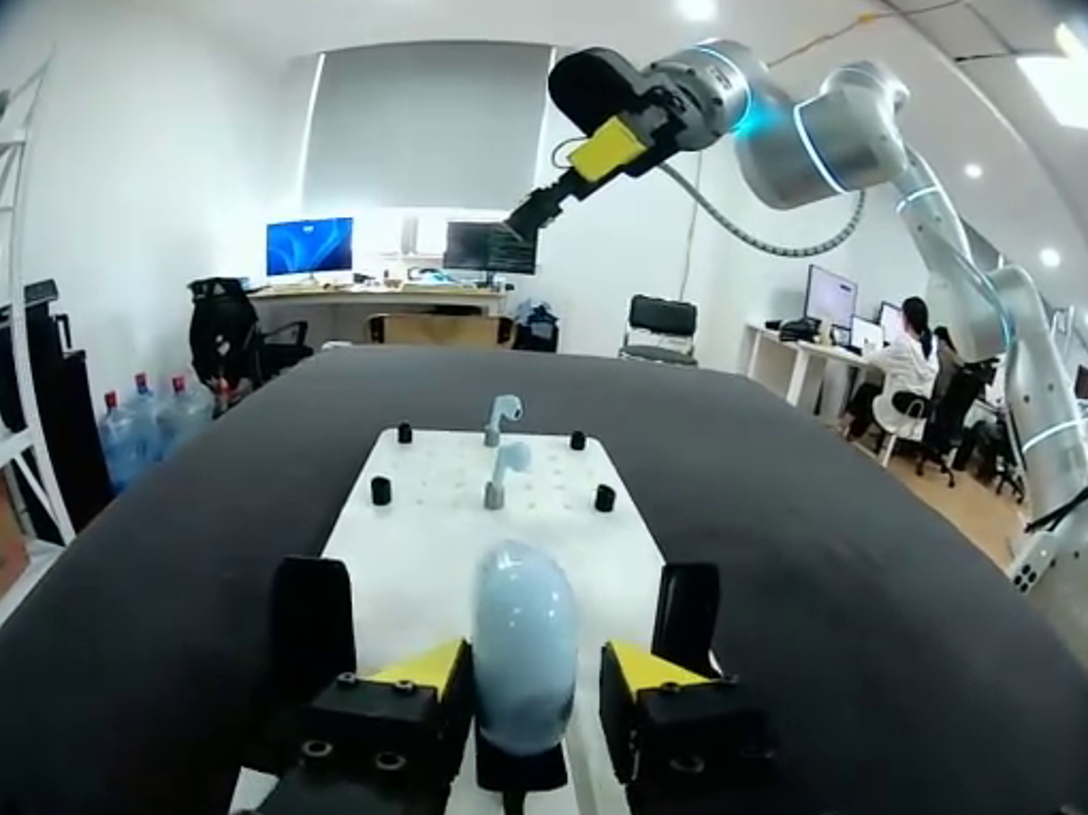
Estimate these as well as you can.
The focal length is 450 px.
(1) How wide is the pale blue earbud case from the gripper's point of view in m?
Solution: 0.024
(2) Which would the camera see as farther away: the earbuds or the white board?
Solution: earbuds
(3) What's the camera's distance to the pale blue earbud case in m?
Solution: 0.094
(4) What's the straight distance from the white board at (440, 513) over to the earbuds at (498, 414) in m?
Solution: 0.091
